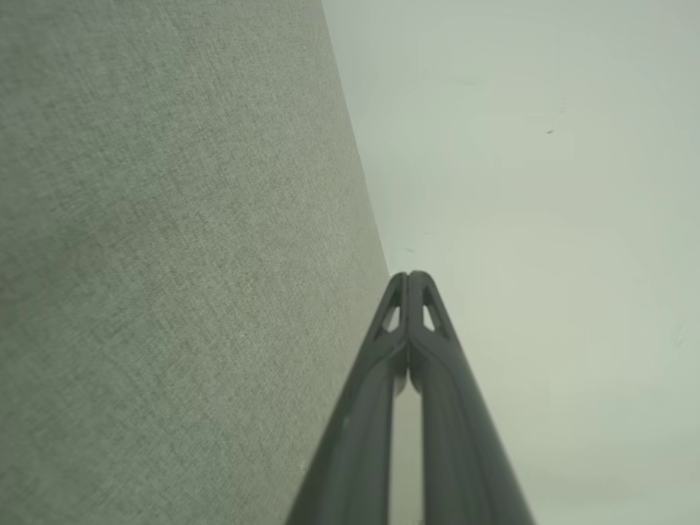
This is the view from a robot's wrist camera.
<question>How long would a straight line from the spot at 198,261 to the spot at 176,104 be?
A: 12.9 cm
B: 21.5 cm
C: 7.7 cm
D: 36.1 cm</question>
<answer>C</answer>
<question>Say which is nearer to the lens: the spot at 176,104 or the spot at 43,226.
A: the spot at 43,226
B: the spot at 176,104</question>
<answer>A</answer>
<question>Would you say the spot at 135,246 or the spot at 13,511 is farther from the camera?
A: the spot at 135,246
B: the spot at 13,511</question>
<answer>A</answer>
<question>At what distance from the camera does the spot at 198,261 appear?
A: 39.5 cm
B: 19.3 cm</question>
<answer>B</answer>
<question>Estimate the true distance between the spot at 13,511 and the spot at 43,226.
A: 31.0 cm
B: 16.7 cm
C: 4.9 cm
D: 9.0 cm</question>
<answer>D</answer>
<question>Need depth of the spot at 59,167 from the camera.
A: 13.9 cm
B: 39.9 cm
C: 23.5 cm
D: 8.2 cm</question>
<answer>A</answer>
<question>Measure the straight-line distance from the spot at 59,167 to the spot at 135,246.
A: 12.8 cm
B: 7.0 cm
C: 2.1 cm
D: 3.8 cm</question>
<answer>D</answer>
